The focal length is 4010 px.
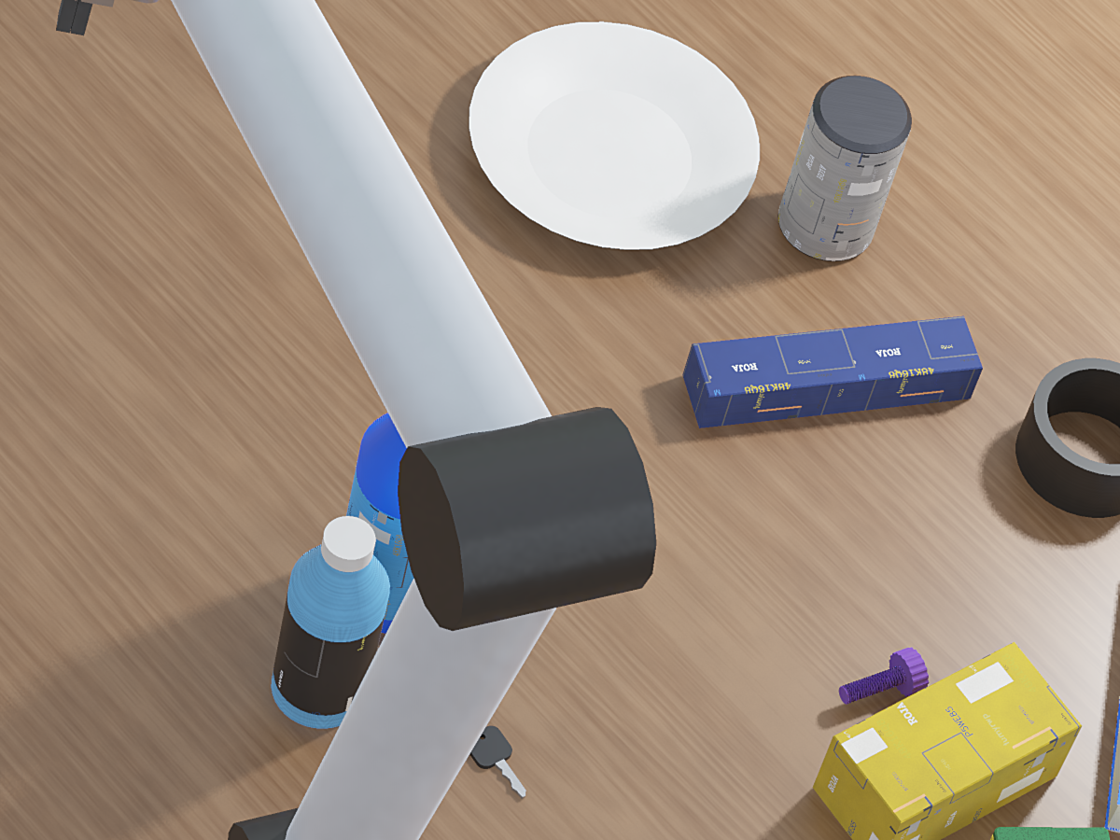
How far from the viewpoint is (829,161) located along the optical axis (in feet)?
8.55

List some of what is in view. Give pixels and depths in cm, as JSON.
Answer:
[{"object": "bolt", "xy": [898, 676], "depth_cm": 247.5}, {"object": "can", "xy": [844, 167], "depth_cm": 260.4}]

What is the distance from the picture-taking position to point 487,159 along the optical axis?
2663mm

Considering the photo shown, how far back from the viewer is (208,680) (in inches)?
95.21

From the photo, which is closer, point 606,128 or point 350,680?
point 350,680

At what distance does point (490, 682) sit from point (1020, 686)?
70.5 cm

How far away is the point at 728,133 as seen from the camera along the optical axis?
8.915 feet

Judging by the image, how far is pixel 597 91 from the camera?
2.74 meters

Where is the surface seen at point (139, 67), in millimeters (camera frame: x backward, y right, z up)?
(-2692, -282, 237)

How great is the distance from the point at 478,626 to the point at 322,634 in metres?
0.60

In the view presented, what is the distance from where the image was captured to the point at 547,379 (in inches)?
102.04

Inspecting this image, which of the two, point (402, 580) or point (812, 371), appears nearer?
point (402, 580)

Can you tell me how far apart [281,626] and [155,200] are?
38.1 cm

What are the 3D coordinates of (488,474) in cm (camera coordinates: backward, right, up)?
(-166.6, -3.0, -2.3)

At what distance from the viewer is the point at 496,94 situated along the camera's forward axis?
2.70 metres

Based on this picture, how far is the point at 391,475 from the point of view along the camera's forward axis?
2340 millimetres

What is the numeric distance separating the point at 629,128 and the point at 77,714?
60.2 cm

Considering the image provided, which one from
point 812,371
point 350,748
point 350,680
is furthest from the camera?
point 812,371
